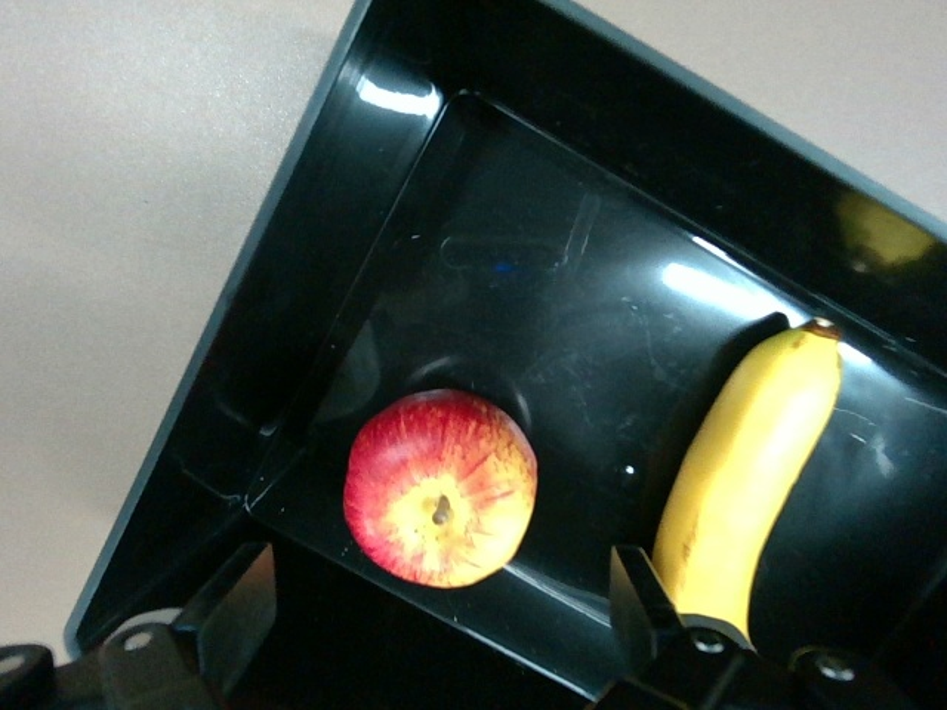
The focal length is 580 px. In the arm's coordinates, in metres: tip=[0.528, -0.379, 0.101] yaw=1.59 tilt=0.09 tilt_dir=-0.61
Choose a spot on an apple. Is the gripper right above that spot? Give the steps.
Apple: at (438, 496)
Going straight down, the gripper lands at: (454, 522)
Offset right in the picture ≈ -0.006 m
Offset up in the picture ≈ 0.009 m
Picture right, in the arm's axes = (cos(yaw), sin(yaw)) = (cos(1.59), sin(1.59)) = (-0.019, 1.000)
Picture up, in the arm's axes = (-sin(yaw), cos(yaw)) = (-1.000, -0.019)
Move = offset right * picture right + offset up * picture up = -0.006 * (-0.019, 1.000) + 0.009 * (-1.000, -0.019) = (-0.009, -0.006) m
Target = tip + move = (0.528, -0.379) + (-0.009, -0.006) = (0.519, -0.385) m
Distance to move = sqrt((-0.009)^2 + (-0.006)^2) = 0.011 m
Lined up (within 0.02 m)? 0.011 < 0.02, so yes
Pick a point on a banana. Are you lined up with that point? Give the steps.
Banana: at (761, 429)
Going straight down, the gripper lands at: (454, 522)
Offset right in the picture ≈ 0.116 m
Offset up in the picture ≈ 0.026 m
Picture right, in the arm's axes = (cos(yaw), sin(yaw)) = (cos(1.59), sin(1.59)) = (-0.019, 1.000)
Picture up, in the arm's axes = (-sin(yaw), cos(yaw)) = (-1.000, -0.019)
Move = offset right * picture right + offset up * picture up = 0.116 * (-0.019, 1.000) + 0.026 * (-1.000, -0.019) = (-0.028, 0.116) m
Target = tip + move = (0.528, -0.379) + (-0.028, 0.116) = (0.500, -0.263) m
Distance to move = sqrt((-0.028)^2 + 0.116^2) = 0.119 m
Lined up (within 0.02 m)? 0.119 >= 0.02, so no
